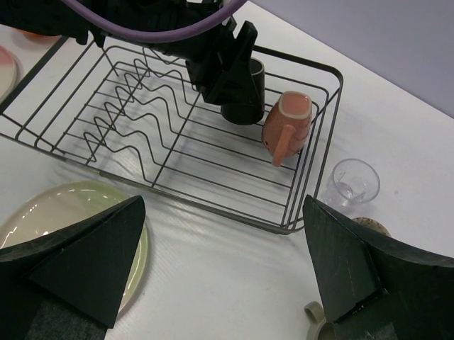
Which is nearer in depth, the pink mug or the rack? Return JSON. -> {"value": "pink mug"}
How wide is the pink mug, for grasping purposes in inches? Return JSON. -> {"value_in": 2.4}
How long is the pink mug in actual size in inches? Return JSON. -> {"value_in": 4.0}
